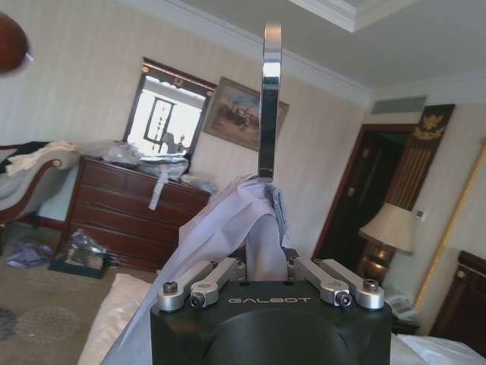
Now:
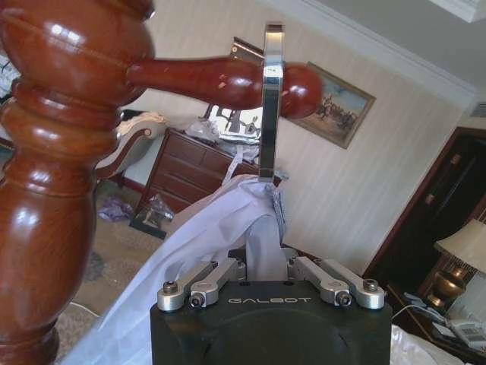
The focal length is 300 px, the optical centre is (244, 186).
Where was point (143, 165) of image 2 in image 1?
[60, 200]
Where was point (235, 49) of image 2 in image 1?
[146, 69]
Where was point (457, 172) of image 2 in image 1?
[369, 164]
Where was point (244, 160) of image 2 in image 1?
[170, 180]
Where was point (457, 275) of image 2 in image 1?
[381, 256]
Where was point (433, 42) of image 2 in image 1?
[328, 51]
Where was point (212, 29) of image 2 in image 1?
[119, 50]
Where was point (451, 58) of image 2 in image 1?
[346, 65]
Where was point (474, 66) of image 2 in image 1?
[364, 70]
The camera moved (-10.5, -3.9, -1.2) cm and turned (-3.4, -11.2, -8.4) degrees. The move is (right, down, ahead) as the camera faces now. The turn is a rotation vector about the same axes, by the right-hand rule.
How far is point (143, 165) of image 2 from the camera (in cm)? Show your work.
In image 1: (60, 200)
Lens distortion: small
Without the rotation = (60, 200) rotated by (3.4, 11.2, 8.4) degrees = (134, 161)
Shift in x = 134 - 143 = -9 px, too small to triangulate
Depth ~ 332.7 cm
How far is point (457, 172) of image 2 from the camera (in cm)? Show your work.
In image 1: (369, 164)
Lens distortion: small
Without the rotation = (369, 164) rotated by (3.4, 11.2, 8.4) degrees = (449, 168)
Shift in x = 449 - 457 = -8 px, too small to triangulate
Depth ~ 323.7 cm
